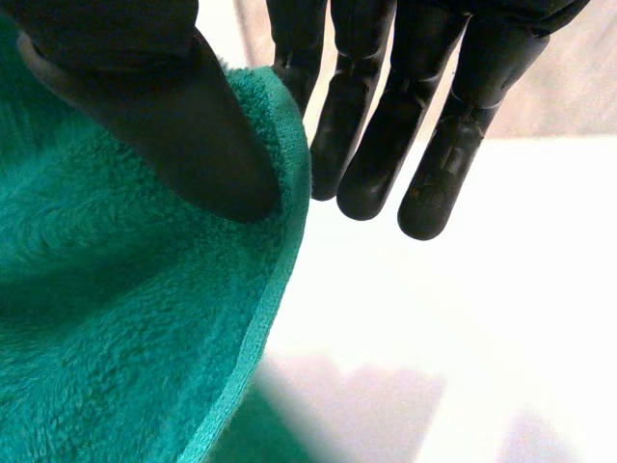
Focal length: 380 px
Input: How far away from the viewer does pixel (235, 44) sit, in centimetres? Tell me briefly.
Output: About 87.4 cm.
Input: Determine whether pixel (237, 59) is positioned at a distance of less than 200 cm from the camera. True or false?
Output: True.
Input: Could you tell me how far apart pixel (237, 59) and pixel (235, 44) really are, in centimetres? Tell me briefly.
Output: About 3.1 cm apart.
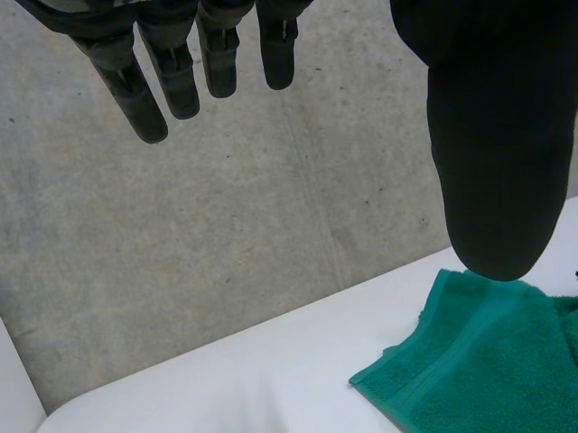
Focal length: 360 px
Input: How far away from the viewer does pixel (325, 128) sit, in centimetres? Tell me briefly.
Output: About 67.9 cm.
Input: Determine whether pixel (32, 420) is positioned at a distance of less than 30 cm from the camera. True or false?
Output: False.
Input: Could you tell me how far apart pixel (134, 216) and pixel (121, 260) really are, in centimetres? Tell me briefly.
Output: About 8.0 cm apart.
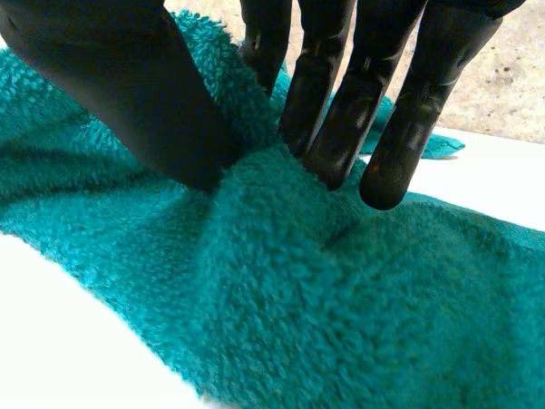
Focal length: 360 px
Input: How far away from the viewer does pixel (484, 141) sit, in centimetres? Tell me briefly.
Output: About 40.4 cm.
Input: Determine whether pixel (469, 142) is positioned at a distance of less than 20 cm from the camera. True or false?
Output: False.
Input: Could you tell me how far apart pixel (514, 103) and pixel (469, 142) really are, in centimetres? Tell me briefly.
Output: About 8.2 cm apart.
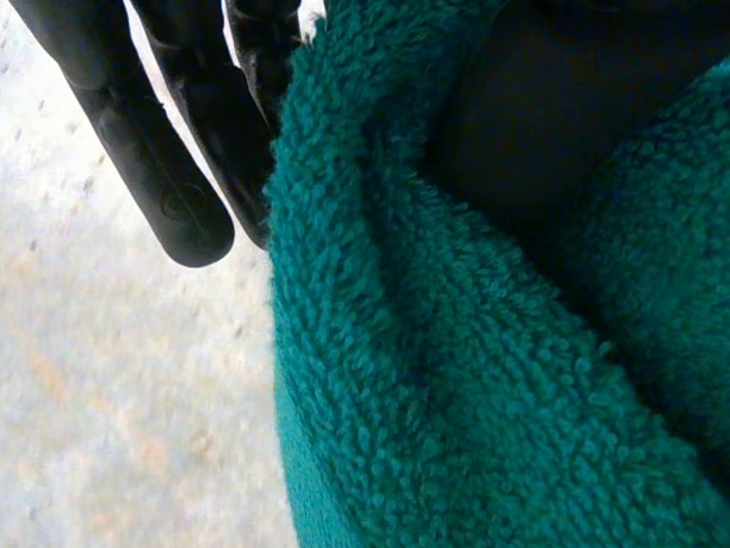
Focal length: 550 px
Input: How far away from the viewer does pixel (121, 454) sit, in centimetres? Tell me briefly.
Output: About 64.9 cm.
Input: Determine whether pixel (62, 325) is positioned at a distance of less than 30 cm from the camera. True or false?
Output: False.
Input: Could you tell me how far apart pixel (32, 258) and pixel (62, 325) really are, in centimetres? Tell me briefly.
Output: About 9.7 cm apart.
